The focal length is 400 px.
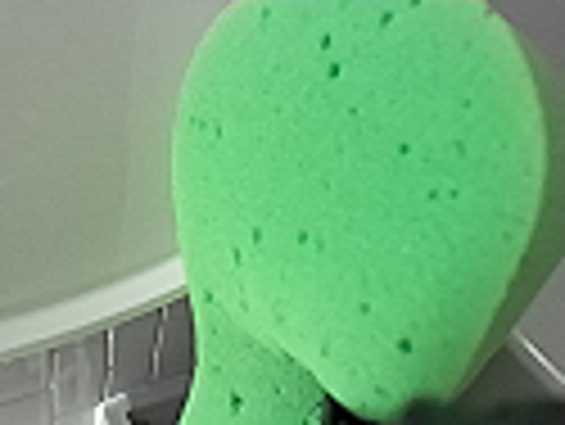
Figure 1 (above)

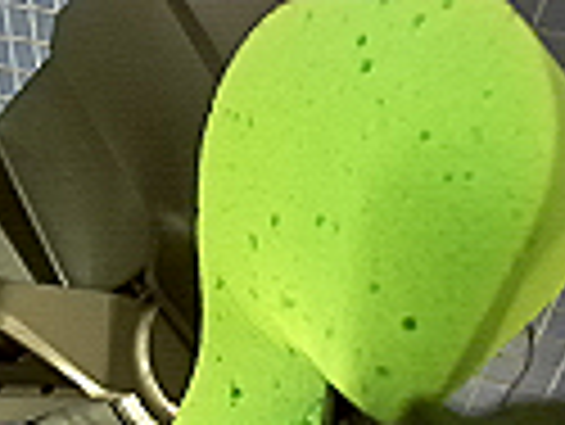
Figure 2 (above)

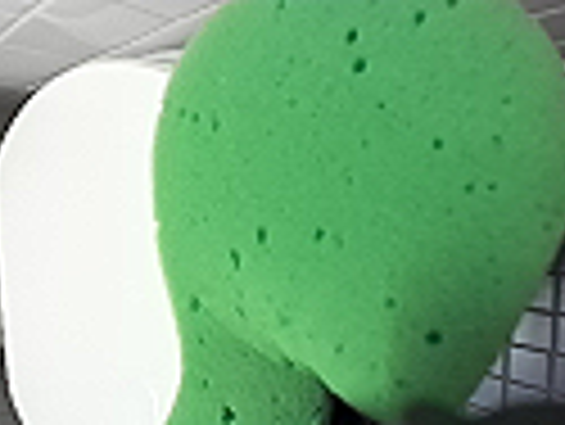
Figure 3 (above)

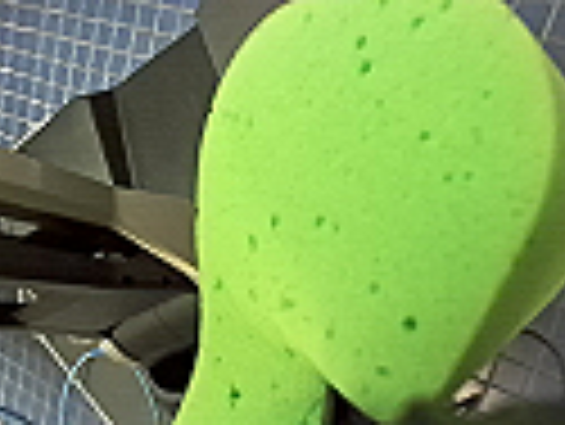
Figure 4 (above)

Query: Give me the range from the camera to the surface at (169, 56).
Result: 0.536 metres
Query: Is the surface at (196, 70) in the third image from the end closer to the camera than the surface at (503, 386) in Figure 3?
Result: yes
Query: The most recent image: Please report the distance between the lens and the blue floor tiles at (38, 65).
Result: 0.942 metres
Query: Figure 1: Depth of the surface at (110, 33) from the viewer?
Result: 0.209 metres
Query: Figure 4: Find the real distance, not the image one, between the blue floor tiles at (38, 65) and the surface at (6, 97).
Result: 0.133 metres
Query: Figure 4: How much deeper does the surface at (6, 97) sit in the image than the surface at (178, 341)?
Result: 0.625 metres
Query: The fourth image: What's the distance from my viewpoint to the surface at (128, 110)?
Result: 0.555 metres
